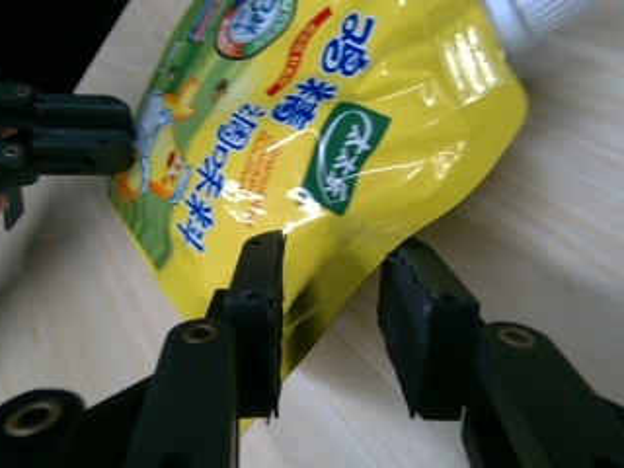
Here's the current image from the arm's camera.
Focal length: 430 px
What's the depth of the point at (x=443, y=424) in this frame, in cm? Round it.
11
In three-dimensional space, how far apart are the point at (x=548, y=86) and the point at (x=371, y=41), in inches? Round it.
2
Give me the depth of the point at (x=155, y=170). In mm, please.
182
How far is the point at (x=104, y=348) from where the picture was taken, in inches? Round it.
8
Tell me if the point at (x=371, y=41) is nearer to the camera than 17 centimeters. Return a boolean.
true
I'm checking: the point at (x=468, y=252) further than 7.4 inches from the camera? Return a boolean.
false
